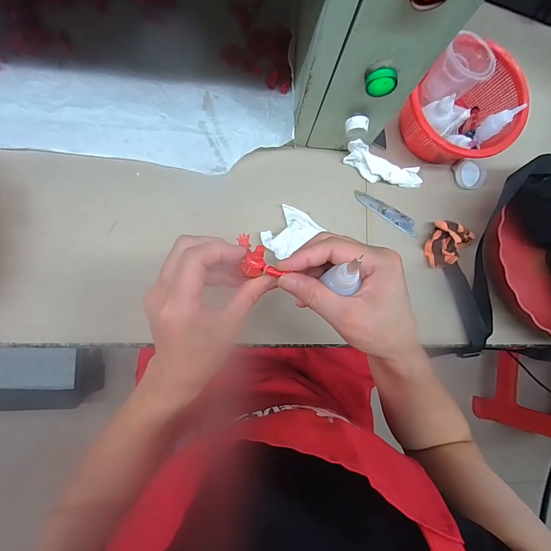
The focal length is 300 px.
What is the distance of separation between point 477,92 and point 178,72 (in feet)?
1.323

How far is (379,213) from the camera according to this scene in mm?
424

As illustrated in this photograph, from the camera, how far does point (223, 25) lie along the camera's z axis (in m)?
0.403

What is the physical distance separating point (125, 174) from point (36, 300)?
0.624 ft

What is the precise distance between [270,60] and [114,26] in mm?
197

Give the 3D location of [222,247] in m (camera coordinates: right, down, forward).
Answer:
(-0.037, -0.019, 0.214)

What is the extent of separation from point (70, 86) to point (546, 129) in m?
0.779

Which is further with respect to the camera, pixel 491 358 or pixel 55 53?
pixel 491 358

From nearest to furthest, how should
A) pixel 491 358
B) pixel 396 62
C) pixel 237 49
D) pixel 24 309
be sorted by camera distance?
1. pixel 396 62
2. pixel 24 309
3. pixel 237 49
4. pixel 491 358

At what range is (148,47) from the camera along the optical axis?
386 mm

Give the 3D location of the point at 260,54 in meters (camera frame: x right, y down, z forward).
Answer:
(-0.020, -0.290, 0.406)

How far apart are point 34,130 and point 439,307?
0.573 metres

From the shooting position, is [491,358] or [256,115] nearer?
[256,115]

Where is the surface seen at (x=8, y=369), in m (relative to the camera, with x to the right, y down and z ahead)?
(-0.916, 0.323, 1.021)

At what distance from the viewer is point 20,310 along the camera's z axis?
0.364 metres

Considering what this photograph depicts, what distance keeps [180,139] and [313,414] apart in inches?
14.02

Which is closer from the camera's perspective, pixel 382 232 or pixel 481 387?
pixel 382 232

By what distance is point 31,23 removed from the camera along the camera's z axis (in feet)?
1.200

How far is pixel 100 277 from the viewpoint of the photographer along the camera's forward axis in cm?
38.2

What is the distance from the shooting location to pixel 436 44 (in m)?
0.258

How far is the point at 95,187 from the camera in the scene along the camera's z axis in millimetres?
381

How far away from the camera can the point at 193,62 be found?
39.4 cm

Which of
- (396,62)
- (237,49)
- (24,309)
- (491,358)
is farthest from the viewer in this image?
(491,358)
